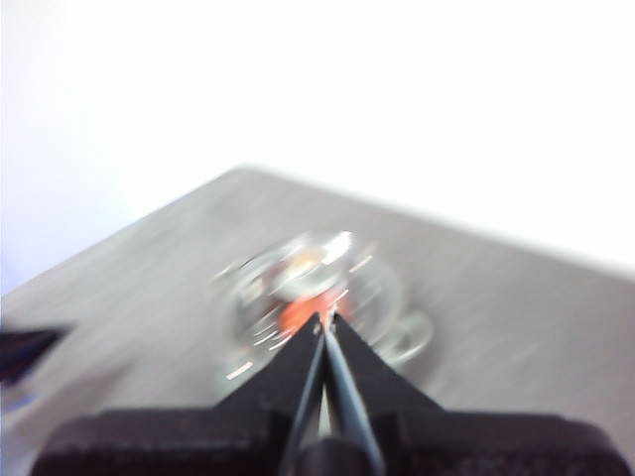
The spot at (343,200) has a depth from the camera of 0.985 metres.
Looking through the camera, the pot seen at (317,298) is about 0.576 metres away.
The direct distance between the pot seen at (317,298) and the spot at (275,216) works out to 0.410 metres.
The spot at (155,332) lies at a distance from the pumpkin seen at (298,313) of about 0.273 metres.
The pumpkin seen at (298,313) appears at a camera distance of 0.582 metres.
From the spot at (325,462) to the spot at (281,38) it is 0.950 metres.
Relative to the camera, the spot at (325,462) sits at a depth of 0.086 metres.
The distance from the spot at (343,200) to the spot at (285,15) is 0.390 metres.
